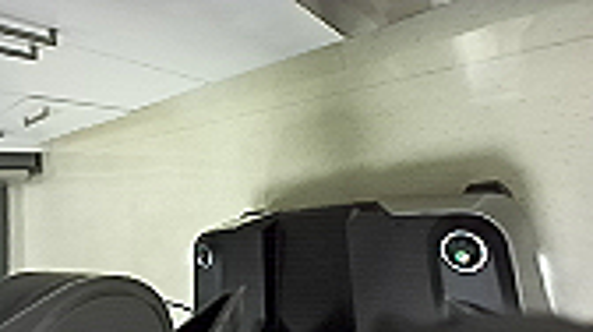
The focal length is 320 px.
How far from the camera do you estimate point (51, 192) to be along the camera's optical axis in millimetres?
2080

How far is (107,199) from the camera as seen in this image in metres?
1.623

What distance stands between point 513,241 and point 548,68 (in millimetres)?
401

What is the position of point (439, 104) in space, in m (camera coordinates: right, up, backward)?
(0.321, 0.138, -0.715)

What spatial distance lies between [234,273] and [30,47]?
660 mm

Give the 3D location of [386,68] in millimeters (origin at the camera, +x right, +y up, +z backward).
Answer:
(221, 238, -782)

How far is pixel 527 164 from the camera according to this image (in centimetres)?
62.1

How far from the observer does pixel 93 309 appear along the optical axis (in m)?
0.211

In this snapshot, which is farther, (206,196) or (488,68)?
(206,196)

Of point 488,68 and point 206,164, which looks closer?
point 488,68

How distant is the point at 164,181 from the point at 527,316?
1.276 meters

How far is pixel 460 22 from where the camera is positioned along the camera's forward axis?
694 mm

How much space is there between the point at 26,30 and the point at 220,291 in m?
0.653

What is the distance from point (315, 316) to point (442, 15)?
2.265 feet

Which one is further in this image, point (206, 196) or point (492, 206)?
point (206, 196)

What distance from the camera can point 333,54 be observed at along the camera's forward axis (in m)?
0.864

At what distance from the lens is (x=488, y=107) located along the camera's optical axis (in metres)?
0.662

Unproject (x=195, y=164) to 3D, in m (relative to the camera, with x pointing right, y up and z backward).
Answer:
(-0.378, 0.006, -1.207)

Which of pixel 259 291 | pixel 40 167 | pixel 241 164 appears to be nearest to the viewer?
pixel 259 291

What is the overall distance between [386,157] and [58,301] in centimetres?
69.4

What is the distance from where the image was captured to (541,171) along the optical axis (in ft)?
1.992

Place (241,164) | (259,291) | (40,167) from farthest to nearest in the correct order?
1. (40,167)
2. (241,164)
3. (259,291)

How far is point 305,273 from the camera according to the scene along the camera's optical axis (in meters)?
0.619
